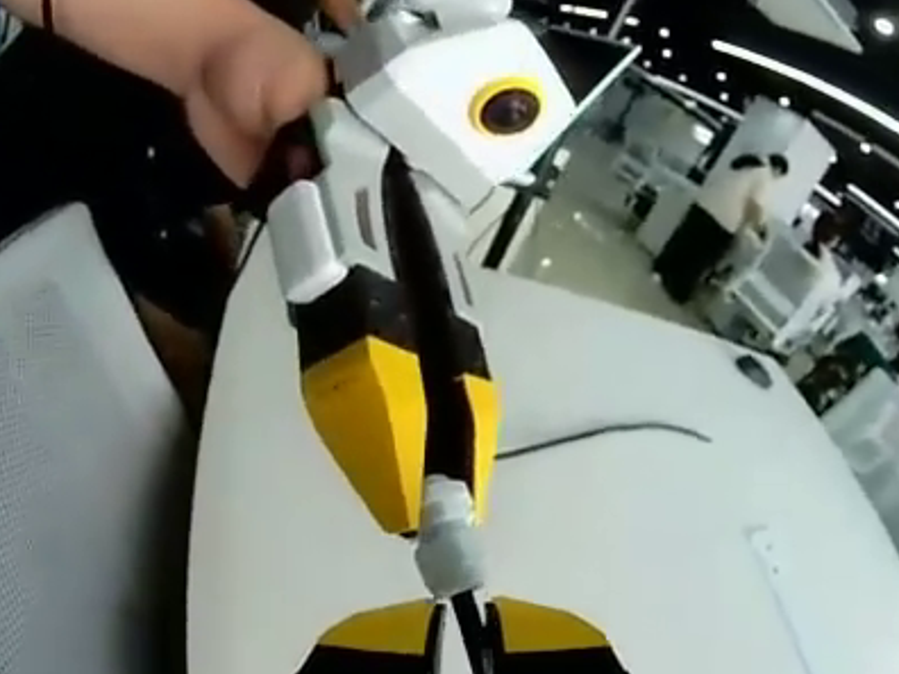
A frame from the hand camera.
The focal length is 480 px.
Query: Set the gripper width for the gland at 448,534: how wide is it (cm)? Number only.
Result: 1.5
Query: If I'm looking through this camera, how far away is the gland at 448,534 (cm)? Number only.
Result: 11.3
